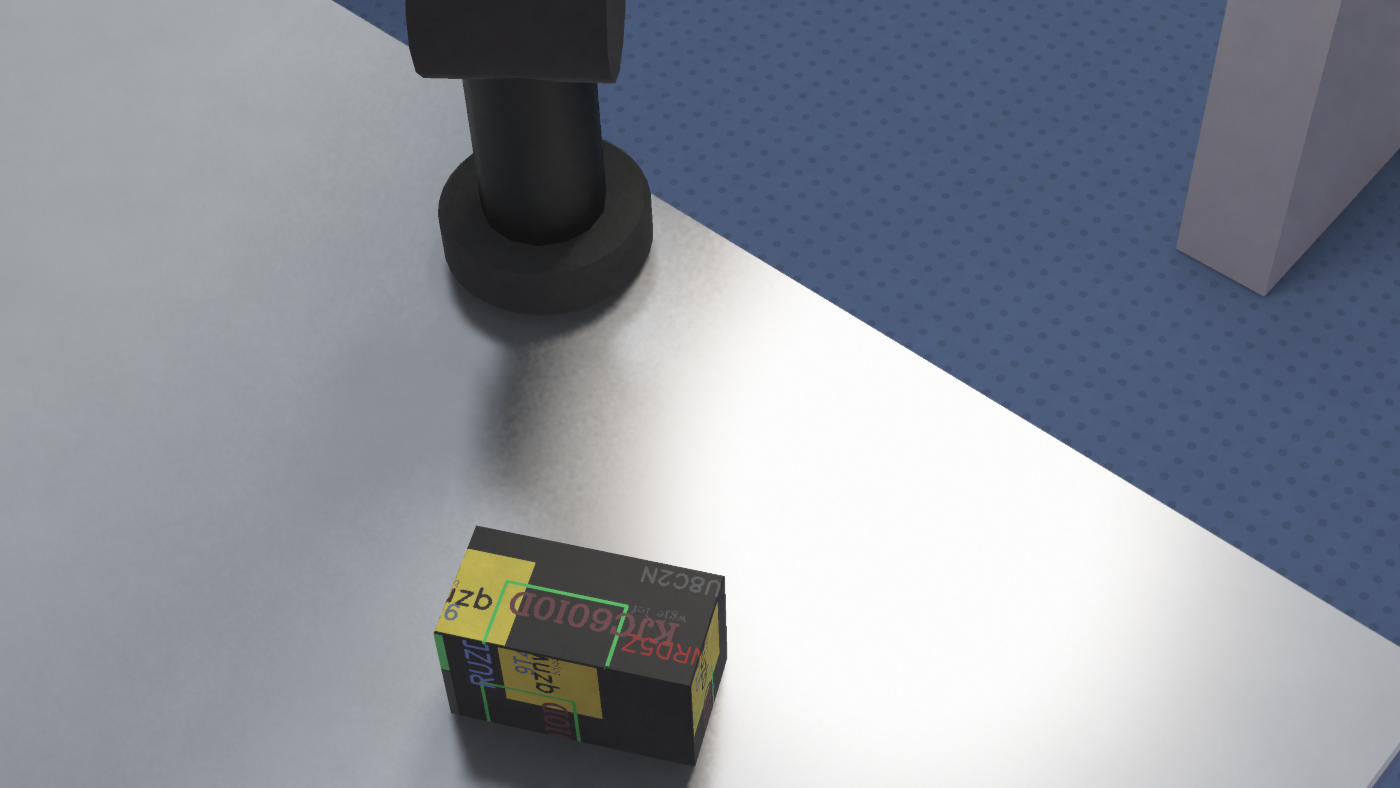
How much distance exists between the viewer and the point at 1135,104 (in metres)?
2.711

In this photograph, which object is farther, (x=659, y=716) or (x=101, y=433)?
(x=101, y=433)

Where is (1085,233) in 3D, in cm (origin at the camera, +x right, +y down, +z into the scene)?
(45.1, -18.8, 257.8)

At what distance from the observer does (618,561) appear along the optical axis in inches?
43.27

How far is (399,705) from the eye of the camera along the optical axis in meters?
1.140

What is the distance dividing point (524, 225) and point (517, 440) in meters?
0.129

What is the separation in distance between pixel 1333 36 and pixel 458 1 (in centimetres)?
131.0

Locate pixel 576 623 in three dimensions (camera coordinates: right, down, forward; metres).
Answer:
(-0.060, 0.112, 1.077)

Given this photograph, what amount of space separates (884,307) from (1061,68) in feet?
1.507

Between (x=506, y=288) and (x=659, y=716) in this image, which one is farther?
(x=506, y=288)

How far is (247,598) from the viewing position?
1184mm

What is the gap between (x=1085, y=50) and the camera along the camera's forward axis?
277.4 centimetres

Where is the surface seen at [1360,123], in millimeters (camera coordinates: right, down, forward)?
(734, -301, 2450)

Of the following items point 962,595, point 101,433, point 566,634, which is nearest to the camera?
point 566,634

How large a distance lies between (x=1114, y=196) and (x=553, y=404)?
58.60 inches

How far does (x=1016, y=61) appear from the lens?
276.5cm

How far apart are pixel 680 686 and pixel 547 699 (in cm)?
8.1

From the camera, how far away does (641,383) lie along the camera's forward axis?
127.0 cm

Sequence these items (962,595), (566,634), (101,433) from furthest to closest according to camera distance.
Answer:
1. (101,433)
2. (962,595)
3. (566,634)

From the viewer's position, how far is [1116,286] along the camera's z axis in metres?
2.525

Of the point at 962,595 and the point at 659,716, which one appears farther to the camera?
the point at 962,595

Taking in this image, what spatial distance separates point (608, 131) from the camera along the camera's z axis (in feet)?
8.876

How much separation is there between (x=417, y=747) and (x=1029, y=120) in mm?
1745
